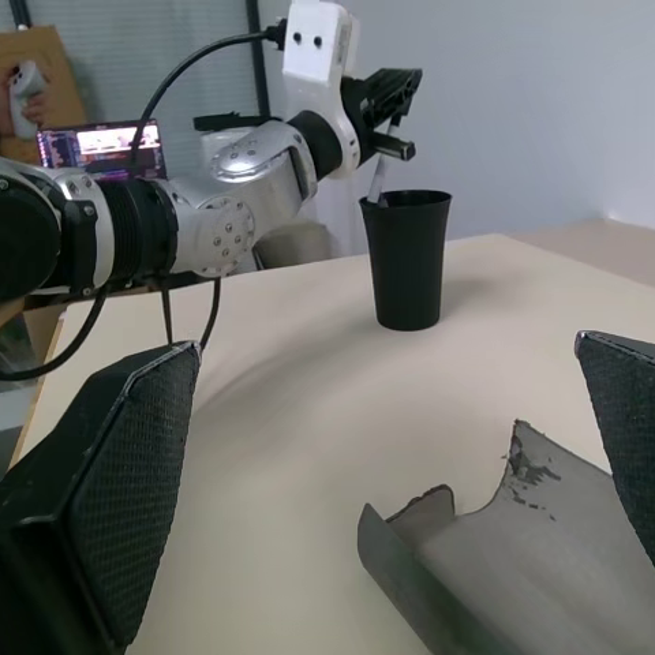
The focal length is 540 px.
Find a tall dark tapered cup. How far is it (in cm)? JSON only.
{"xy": [415, 272], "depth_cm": 47.6}
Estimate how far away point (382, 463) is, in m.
0.322
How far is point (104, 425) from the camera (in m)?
0.066
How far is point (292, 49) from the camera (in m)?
0.365
